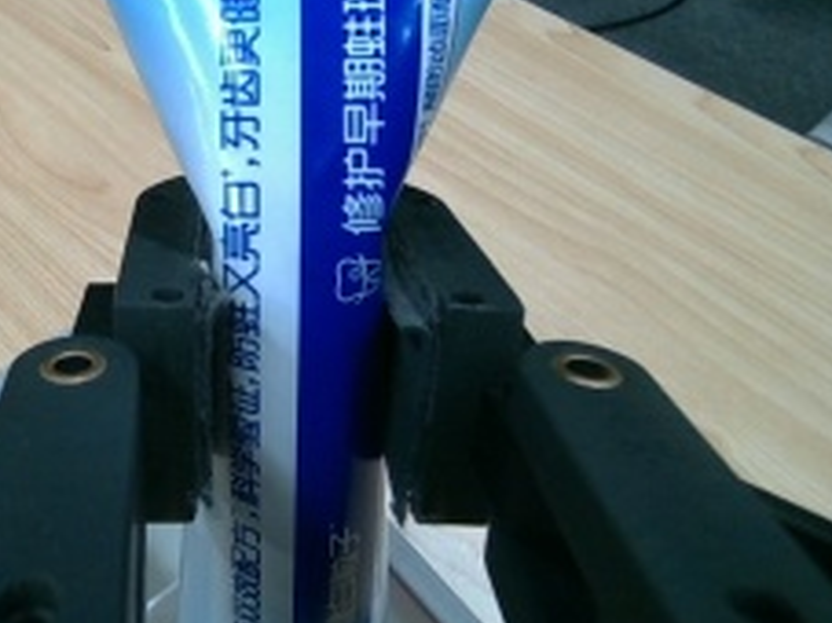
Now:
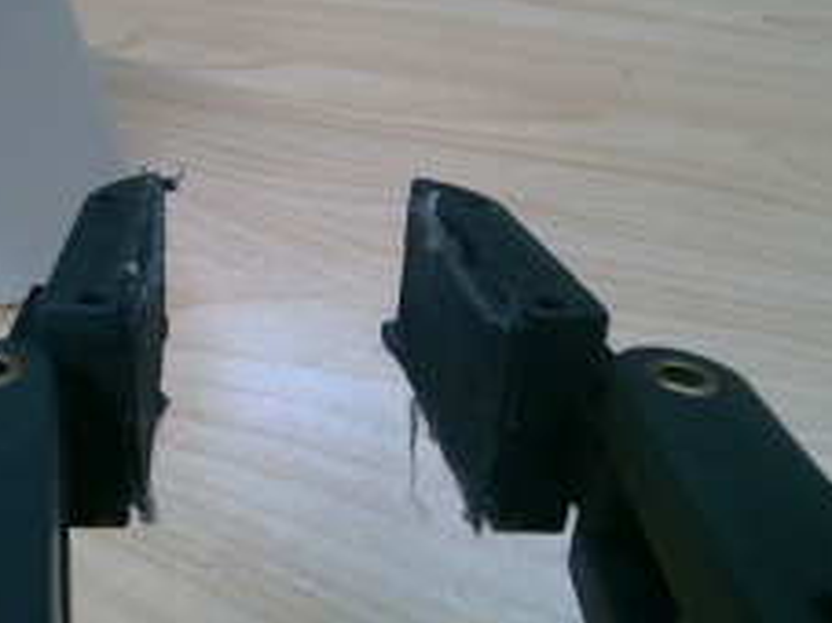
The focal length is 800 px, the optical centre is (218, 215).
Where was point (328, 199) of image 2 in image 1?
out of view
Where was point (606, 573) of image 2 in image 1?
on the gripper
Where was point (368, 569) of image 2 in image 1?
out of view
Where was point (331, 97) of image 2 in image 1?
out of view
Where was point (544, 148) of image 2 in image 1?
out of view
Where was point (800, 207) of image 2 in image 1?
out of view
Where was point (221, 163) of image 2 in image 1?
out of view
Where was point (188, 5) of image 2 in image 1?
hidden
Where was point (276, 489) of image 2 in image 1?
out of view
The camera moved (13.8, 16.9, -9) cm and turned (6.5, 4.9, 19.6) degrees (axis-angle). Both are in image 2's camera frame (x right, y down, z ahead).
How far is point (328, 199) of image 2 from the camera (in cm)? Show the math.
Same point in image 1: out of view, so can't triangulate
Depth by eye: about 25.4 cm
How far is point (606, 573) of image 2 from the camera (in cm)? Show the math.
Same point in image 1: it moves with the camera, so can't triangulate
Depth by eye: about 6.9 cm
